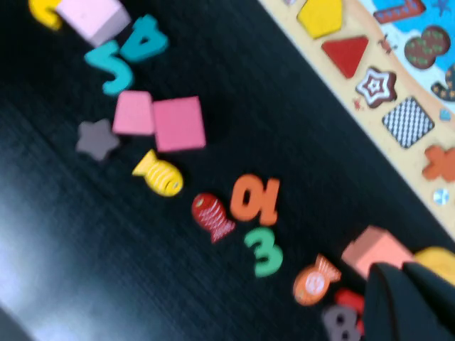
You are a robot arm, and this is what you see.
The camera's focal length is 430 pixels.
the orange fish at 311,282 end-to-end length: 4.5 cm
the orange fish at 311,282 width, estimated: 2.6 cm
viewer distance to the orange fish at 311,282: 37.2 cm
